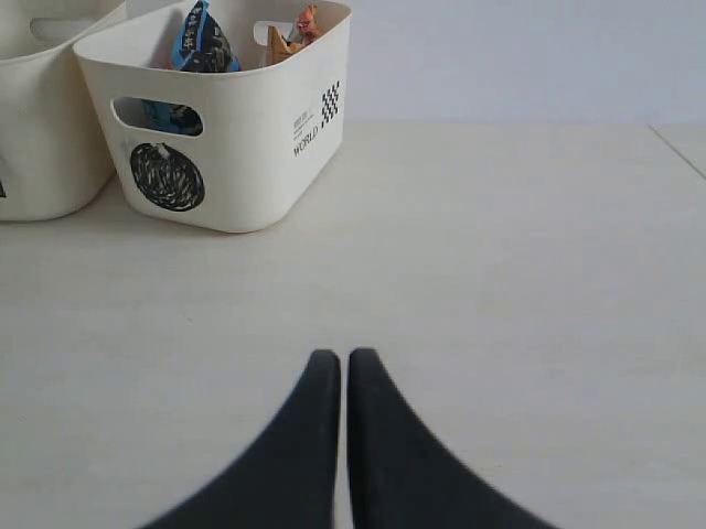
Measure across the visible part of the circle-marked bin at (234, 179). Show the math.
Real span: about 22.9 cm
Edge pixels: (99, 116), (342, 116)
Span in the image = 342 - 99 = 243 px
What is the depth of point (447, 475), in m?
0.071
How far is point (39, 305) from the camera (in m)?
0.395
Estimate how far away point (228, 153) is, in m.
0.413
